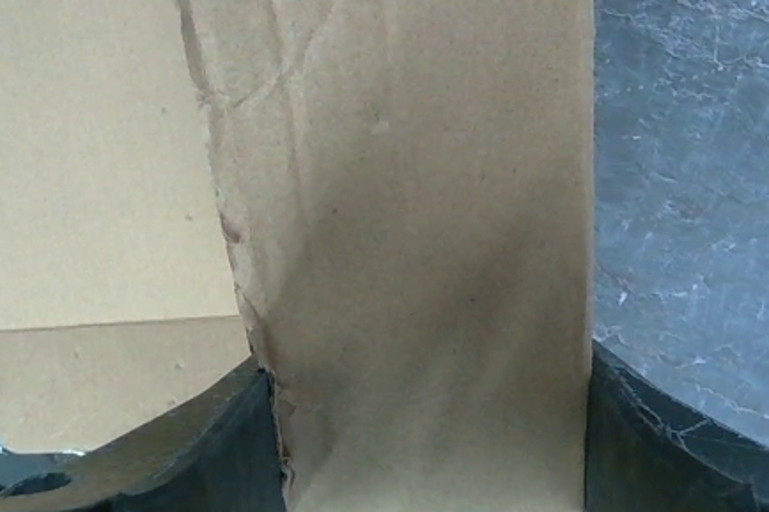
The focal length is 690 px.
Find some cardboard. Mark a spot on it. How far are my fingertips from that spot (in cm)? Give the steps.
Where the fingertips would meet: at (436, 355), depth ≈ 14.9 cm
Cardboard: at (383, 4), depth ≈ 9.7 cm
Ahead = object depth - fingertip depth = 9.7 - 14.9 = -5.2 cm
Right of the fingertips ≈ -0.7 cm
Down from the fingertips ≈ -5.5 cm
Straight-line distance = √(ahead² + right² + down²) = √((-5.2)² + (-0.7)² + (-5.5)²) = 7.6 cm
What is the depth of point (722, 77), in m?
0.279
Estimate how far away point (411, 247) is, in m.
0.110
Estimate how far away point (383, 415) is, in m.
0.121
